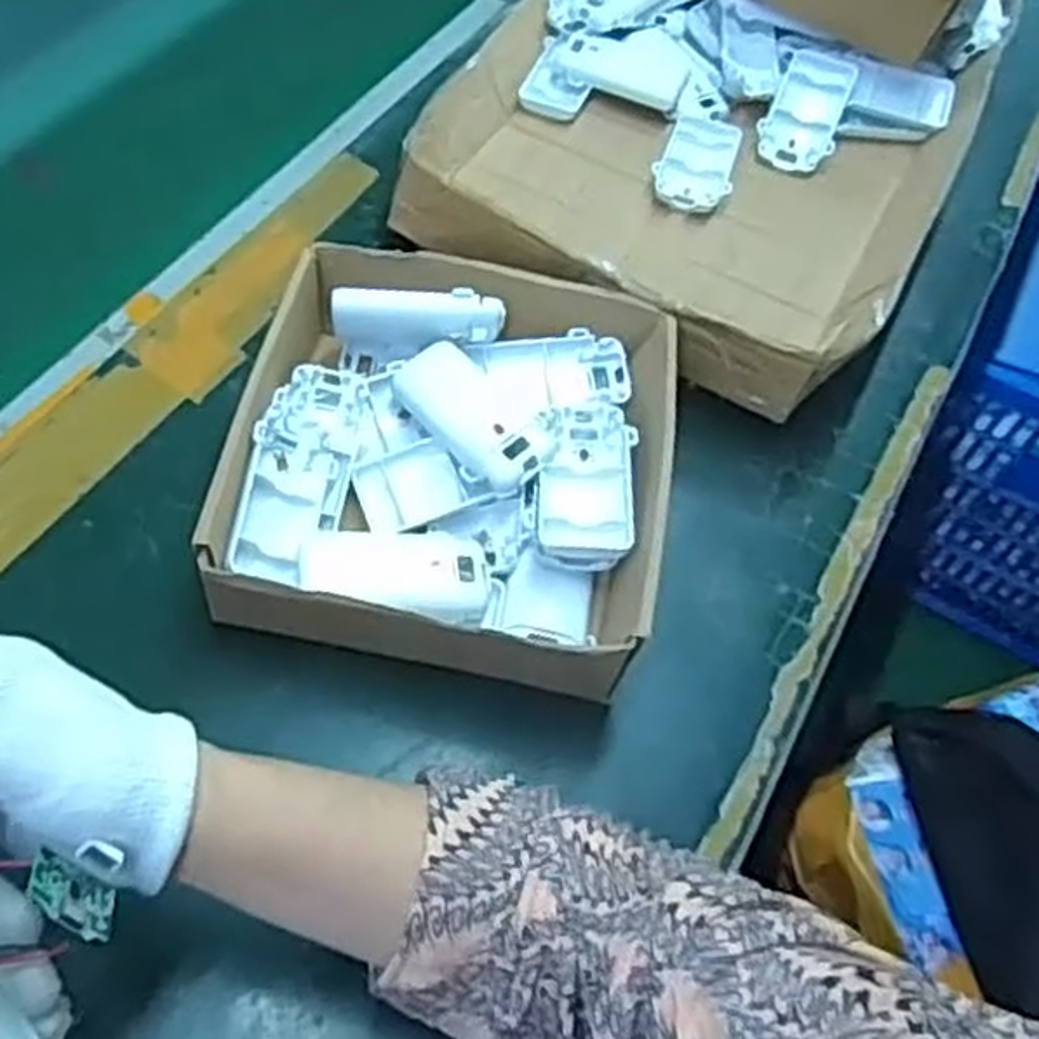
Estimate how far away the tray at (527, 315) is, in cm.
56.8
